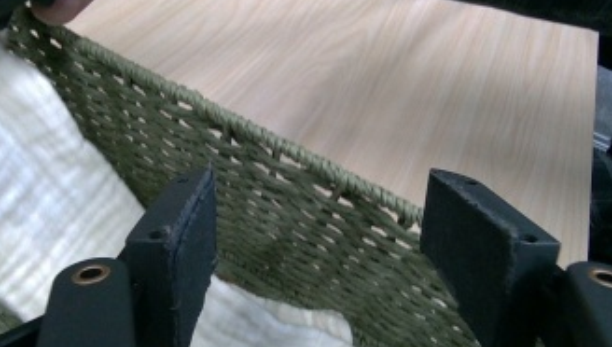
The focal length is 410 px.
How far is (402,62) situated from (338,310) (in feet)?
0.874

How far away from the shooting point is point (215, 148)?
0.179m

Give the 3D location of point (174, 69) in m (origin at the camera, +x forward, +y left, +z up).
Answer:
(0.346, 0.114, 0.090)

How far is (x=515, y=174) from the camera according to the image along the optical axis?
0.340m

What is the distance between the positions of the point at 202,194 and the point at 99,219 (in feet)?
0.442

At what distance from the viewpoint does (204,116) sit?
167mm

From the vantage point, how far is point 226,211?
0.701 ft

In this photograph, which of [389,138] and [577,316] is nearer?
[577,316]

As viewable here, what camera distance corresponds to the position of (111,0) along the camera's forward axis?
1.274 ft

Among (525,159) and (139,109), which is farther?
(525,159)

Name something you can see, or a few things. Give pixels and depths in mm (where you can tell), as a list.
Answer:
- cloth [4, 202]
- basket wall [282, 202]: 183 mm

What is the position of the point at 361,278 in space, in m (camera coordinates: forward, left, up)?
(0.196, -0.026, -0.051)

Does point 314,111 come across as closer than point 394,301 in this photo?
No

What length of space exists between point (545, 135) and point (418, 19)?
18.3 cm

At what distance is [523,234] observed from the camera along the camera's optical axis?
73 millimetres

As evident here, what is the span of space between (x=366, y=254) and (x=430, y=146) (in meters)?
0.188

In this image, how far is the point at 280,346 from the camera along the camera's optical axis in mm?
224

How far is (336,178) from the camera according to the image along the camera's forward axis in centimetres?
15.5
